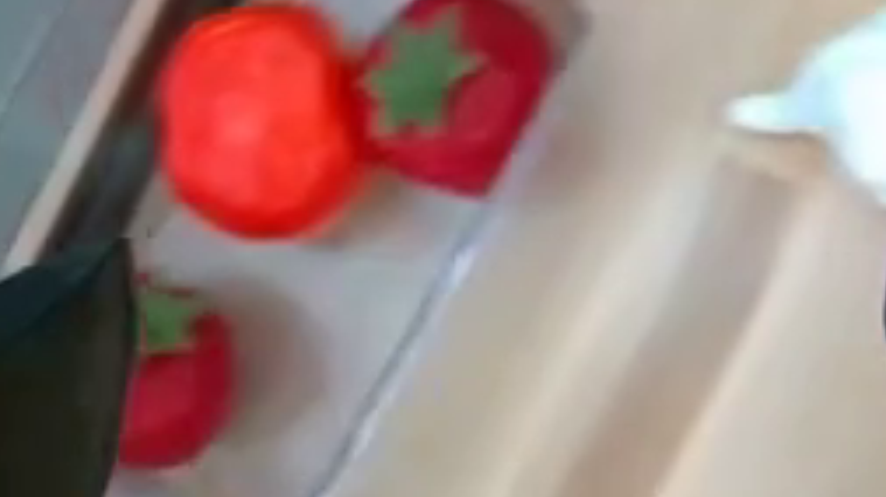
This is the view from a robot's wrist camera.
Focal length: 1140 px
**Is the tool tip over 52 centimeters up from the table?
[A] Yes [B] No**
B

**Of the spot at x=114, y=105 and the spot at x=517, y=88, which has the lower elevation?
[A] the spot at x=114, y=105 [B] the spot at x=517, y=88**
A

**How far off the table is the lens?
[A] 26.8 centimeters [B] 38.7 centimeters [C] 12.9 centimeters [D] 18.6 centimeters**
B

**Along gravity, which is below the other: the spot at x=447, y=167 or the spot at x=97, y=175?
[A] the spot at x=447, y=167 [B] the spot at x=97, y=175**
B

